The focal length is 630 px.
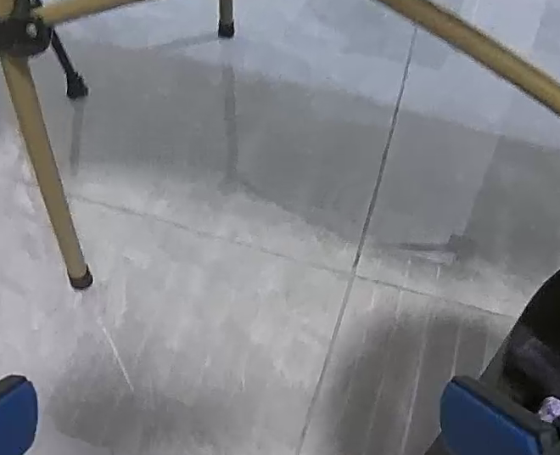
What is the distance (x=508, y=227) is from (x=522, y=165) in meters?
0.102

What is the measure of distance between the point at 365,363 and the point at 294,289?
10.3cm

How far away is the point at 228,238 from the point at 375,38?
0.401 m

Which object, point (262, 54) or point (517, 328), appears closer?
point (517, 328)

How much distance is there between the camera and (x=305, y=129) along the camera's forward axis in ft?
2.482

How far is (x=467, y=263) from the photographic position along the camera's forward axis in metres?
0.648

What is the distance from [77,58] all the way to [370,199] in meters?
0.453

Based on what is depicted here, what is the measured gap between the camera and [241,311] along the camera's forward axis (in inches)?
23.80

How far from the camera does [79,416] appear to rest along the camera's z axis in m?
0.532

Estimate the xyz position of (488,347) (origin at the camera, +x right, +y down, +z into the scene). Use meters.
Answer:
(0.204, 0.116, 0.589)

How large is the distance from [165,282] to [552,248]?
423 millimetres

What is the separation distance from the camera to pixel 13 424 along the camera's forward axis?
0.120m

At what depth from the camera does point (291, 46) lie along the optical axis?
2.797 ft

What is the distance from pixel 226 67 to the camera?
819 mm

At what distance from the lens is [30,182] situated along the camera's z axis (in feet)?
2.271

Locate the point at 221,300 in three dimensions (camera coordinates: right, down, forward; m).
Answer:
(-0.057, 0.071, 0.612)

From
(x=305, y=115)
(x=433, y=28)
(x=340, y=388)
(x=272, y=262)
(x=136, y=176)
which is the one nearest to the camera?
(x=433, y=28)

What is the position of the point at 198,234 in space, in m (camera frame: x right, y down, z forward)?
(-0.085, 0.007, 0.657)

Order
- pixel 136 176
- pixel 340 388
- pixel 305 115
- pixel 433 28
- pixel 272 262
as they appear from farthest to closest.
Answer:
1. pixel 305 115
2. pixel 136 176
3. pixel 272 262
4. pixel 340 388
5. pixel 433 28

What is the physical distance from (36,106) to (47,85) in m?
0.403

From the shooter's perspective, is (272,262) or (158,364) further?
(272,262)

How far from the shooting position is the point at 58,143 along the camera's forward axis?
2.397ft

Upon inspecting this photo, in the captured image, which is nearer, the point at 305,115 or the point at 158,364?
the point at 158,364
